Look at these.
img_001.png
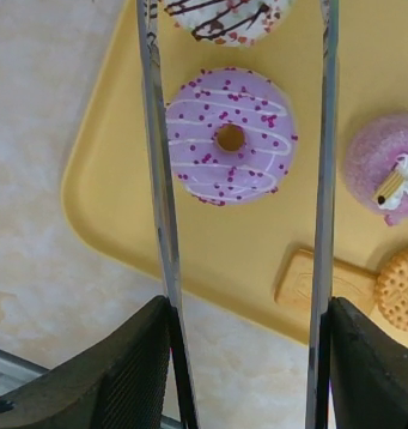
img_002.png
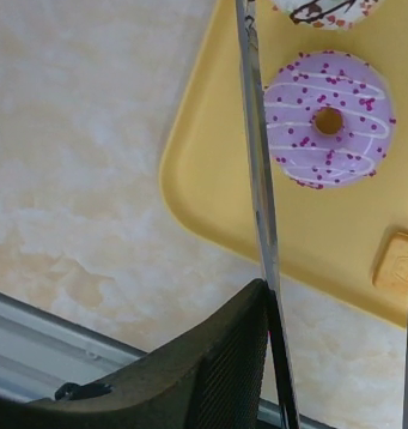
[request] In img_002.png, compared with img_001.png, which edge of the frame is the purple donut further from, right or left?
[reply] left
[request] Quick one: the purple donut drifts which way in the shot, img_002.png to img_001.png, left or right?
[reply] left
